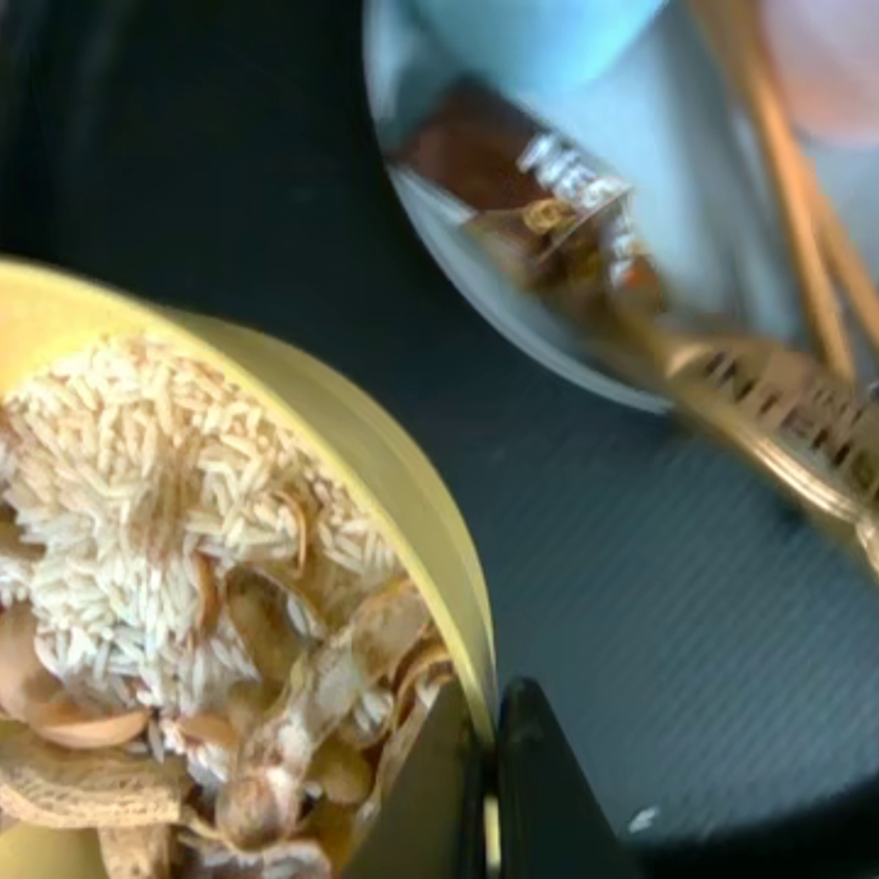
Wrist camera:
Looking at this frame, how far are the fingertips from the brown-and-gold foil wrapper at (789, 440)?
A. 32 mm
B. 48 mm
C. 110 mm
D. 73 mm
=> C
